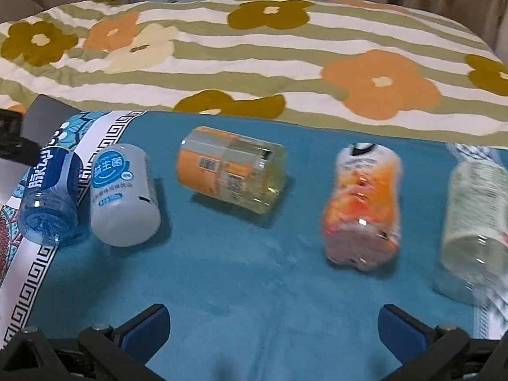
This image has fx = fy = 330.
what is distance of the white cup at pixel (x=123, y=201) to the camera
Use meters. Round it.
0.24 m.
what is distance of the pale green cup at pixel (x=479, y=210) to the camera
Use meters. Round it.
0.21 m.
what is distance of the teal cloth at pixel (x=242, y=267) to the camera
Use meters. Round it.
0.27 m.
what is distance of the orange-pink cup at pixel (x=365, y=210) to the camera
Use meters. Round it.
0.22 m.
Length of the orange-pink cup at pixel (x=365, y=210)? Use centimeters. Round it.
10 cm.
